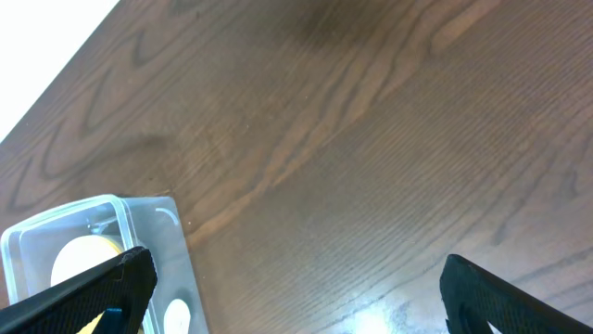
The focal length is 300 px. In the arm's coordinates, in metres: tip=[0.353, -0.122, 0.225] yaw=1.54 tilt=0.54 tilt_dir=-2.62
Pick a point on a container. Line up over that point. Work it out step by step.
Container: at (136, 221)
Going straight down, the gripper lands at: (361, 204)
Offset right in the image ~ -0.219 m
Offset up in the image ~ -0.019 m
Image right, in the arm's axes = (cos(yaw), sin(yaw)) = (cos(1.54), sin(1.54)) = (0.031, 1.000)
Image up, in the arm's axes = (-sin(yaw), cos(yaw)) = (-1.000, 0.031)
Move = offset right * image right + offset up * image up = -0.219 * (0.031, 1.000) + (-0.019) * (-1.000, 0.031) = (0.012, -0.220) m
New position = tip + move = (0.353, -0.122) + (0.012, -0.220) = (0.365, -0.342) m
Distance to move = sqrt(0.012**2 + (-0.220)**2) = 0.220 m
Lined up already (within 0.02 m)? 0.220 >= 0.02, so no
